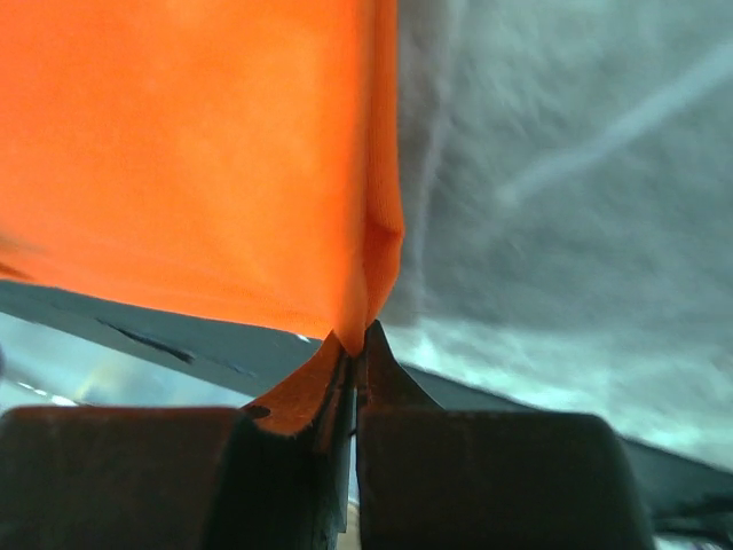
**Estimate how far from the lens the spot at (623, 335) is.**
The camera is 12.6 cm from the spot at (623, 335).

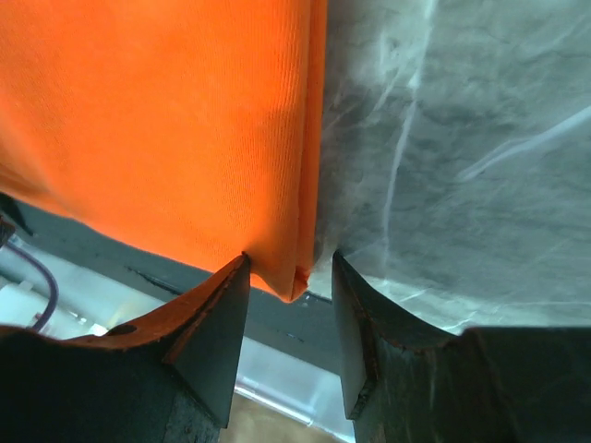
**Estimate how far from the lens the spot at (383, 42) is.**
The camera is 7.3 cm from the spot at (383, 42).

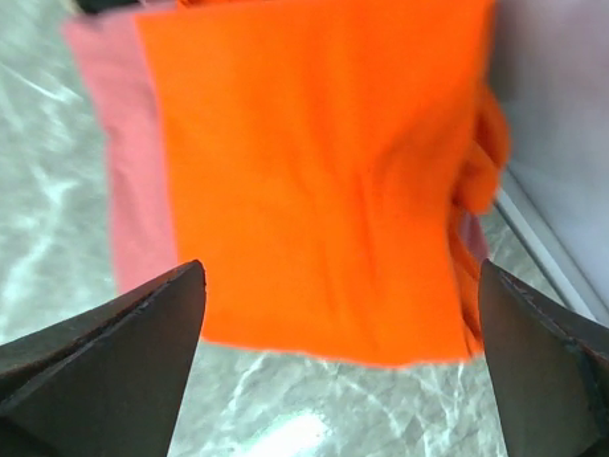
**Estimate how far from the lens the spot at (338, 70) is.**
The camera is 23.3 cm from the spot at (338, 70).

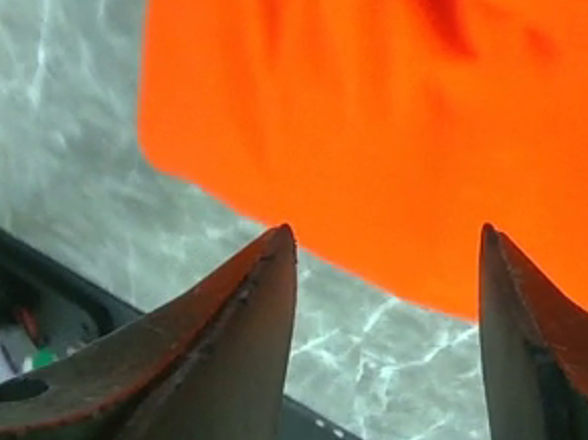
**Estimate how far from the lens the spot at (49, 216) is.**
The camera is 47.6 cm from the spot at (49, 216).

